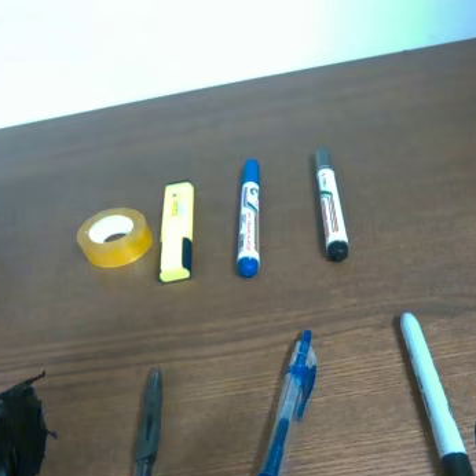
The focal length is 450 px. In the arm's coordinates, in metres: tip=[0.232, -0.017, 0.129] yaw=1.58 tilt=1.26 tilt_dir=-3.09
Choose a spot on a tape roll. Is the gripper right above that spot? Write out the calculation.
Tape roll: at (113, 253)
Going straight down, the gripper lands: below the picture
Error right in the picture: about -0.138 m
Error up in the picture: about 0.204 m
Picture right, in the arm's axes = (cos(yaw), sin(yaw)) = (cos(1.58), sin(1.58)) = (-0.009, 1.000)
Picture up, in the arm's axes = (-sin(yaw), cos(yaw)) = (-1.000, -0.009)
Move = error right * picture right + error up * picture up = -0.138 * (-0.009, 1.000) + 0.204 * (-1.000, -0.009) = (-0.203, -0.140) m
Target = tip + move = (0.232, -0.017) + (-0.203, -0.140) = (0.029, -0.157) m
Length of the move = sqrt((-0.203)^2 + (-0.140)^2) = 0.247 m
Lined up (within 0.02 m)? 0.247 >= 0.02, so no
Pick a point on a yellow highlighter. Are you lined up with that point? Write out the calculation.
Yellow highlighter: at (178, 215)
Going straight down, the gripper lands: below the picture
Error right in the picture: about -0.092 m
Error up in the picture: about 0.241 m
Picture right, in the arm's axes = (cos(yaw), sin(yaw)) = (cos(1.58), sin(1.58)) = (-0.009, 1.000)
Picture up, in the arm's axes = (-sin(yaw), cos(yaw)) = (-1.000, -0.009)
Move = error right * picture right + error up * picture up = -0.092 * (-0.009, 1.000) + 0.241 * (-1.000, -0.009) = (-0.240, -0.094) m
Target = tip + move = (0.232, -0.017) + (-0.240, -0.094) = (-0.008, -0.111) m
Length of the move = sqrt((-0.240)^2 + (-0.094)^2) = 0.258 m
Lined up (within 0.02 m)? 0.258 >= 0.02, so no
